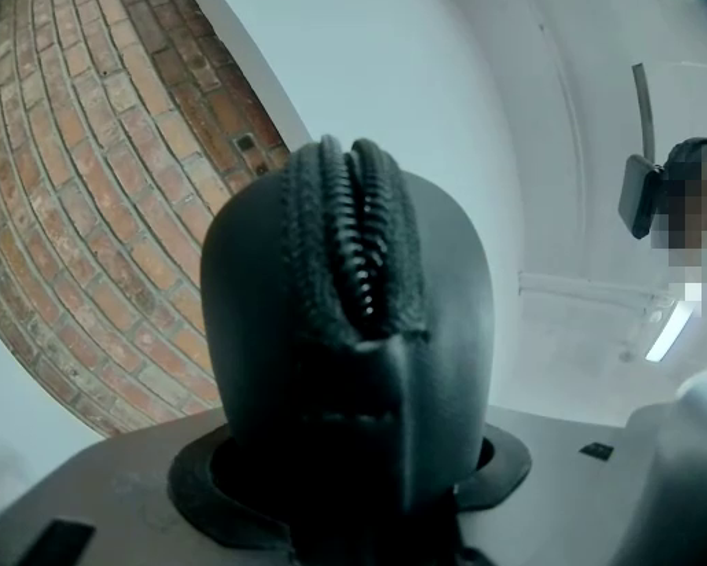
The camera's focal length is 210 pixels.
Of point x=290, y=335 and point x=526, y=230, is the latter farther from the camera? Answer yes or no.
yes
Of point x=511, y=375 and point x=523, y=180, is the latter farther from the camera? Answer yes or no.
no
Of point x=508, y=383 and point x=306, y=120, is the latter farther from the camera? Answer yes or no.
no
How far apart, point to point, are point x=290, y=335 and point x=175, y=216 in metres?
0.43 meters
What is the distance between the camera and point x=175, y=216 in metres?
0.31 meters
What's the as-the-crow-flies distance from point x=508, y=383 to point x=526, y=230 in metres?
1.91 meters
